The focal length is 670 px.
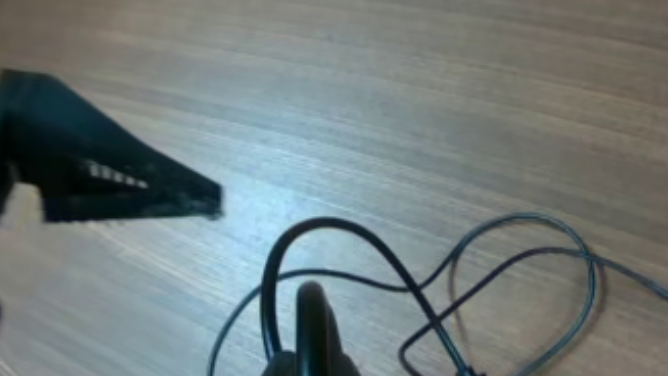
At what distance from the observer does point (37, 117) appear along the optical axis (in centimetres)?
22.1

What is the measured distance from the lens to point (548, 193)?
441mm

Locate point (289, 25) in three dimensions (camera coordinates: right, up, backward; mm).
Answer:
(-41, 146, -585)

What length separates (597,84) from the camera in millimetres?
460

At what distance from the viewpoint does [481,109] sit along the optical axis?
48.3cm

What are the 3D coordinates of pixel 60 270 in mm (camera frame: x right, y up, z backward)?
(-233, -70, -562)

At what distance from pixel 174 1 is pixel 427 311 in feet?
1.354

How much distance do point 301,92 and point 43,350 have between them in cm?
29.4

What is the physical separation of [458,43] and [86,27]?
0.406m

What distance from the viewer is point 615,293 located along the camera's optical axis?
40.3cm

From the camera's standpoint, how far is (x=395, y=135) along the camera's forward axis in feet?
1.639

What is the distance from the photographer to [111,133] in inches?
9.10

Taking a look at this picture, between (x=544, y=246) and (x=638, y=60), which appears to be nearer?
(x=544, y=246)

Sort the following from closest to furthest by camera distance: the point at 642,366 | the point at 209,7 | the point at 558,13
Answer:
the point at 642,366 < the point at 558,13 < the point at 209,7

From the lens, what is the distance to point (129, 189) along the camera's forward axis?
0.818 ft

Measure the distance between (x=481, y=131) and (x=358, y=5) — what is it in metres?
0.170

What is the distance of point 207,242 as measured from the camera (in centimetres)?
52.0

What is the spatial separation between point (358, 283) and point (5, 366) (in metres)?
0.307

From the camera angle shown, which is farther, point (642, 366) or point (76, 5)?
point (76, 5)

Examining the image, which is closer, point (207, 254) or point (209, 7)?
point (207, 254)

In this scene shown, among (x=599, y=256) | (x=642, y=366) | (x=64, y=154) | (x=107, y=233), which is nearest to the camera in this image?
(x=64, y=154)

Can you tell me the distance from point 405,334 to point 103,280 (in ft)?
0.846

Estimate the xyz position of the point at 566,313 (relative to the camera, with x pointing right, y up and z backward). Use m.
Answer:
(0.139, -0.075, -0.408)
